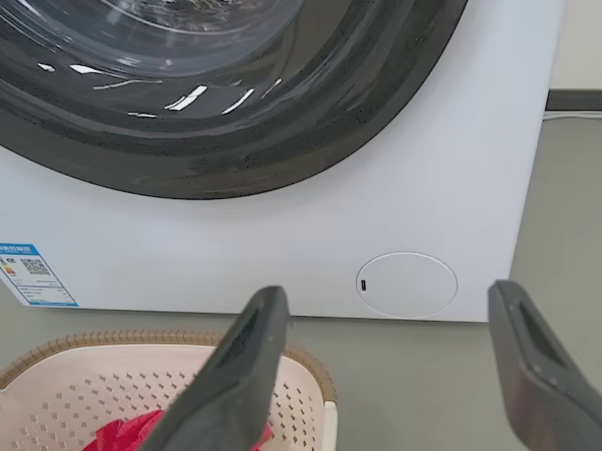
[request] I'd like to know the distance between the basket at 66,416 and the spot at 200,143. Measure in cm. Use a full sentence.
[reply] A straight line from the basket at 66,416 to the spot at 200,143 would be 28.5cm long.
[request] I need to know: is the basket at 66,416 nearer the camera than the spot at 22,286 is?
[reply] Yes
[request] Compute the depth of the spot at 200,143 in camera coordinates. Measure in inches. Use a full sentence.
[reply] From the lens, the spot at 200,143 is about 16.1in away.
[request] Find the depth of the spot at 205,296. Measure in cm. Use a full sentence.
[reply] The spot at 205,296 is at a depth of 59.3cm.
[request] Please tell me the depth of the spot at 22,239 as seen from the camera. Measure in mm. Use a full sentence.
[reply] The z-distance from the camera to the spot at 22,239 is 575mm.
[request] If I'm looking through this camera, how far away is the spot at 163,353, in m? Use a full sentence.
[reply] The z-distance from the camera to the spot at 163,353 is 0.470m.
